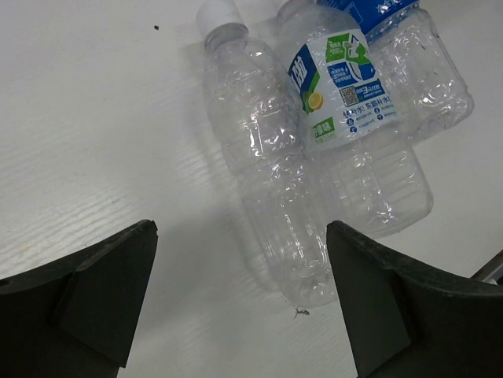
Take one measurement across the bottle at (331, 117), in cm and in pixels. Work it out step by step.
Actual size ≈ 6.5 cm
Edges: (300, 131), (387, 94)
Size in the image = √((387 - 300)² + (131 - 94)²) = 95 px
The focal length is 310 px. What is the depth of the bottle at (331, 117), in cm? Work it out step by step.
Distance = focal length · actual size / size in the image = 310 · 6.5 / 95 = 21.2 cm
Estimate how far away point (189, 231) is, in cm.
22.0
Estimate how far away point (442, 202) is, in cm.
29.2
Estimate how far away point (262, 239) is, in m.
0.23
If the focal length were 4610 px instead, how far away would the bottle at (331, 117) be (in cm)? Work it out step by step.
Distance = focal length · actual size / size in the image = 4610 · 6.5 / 95 = 315.4 cm
